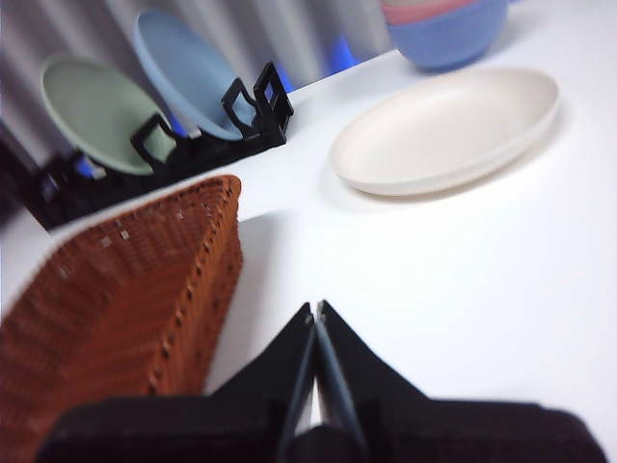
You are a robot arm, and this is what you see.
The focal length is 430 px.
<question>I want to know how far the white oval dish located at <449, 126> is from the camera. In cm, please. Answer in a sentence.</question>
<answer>The z-distance from the camera to the white oval dish located at <449, 126> is 41.7 centimeters.</answer>
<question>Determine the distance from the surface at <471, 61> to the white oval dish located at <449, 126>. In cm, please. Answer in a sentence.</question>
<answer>Measured point to point, the surface at <471, 61> and the white oval dish located at <449, 126> are 17.9 centimeters apart.</answer>
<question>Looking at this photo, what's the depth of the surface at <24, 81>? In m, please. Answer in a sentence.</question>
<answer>In this image, the depth of the surface at <24, 81> is roughly 0.768 meters.</answer>
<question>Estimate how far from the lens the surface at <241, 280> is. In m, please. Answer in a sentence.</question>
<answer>The range from the camera to the surface at <241, 280> is 0.363 meters.</answer>
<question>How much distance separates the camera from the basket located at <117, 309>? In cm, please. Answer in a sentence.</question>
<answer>The basket located at <117, 309> appears at a camera distance of 39.2 centimeters.</answer>
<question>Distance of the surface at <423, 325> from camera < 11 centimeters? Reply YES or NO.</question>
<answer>NO.</answer>
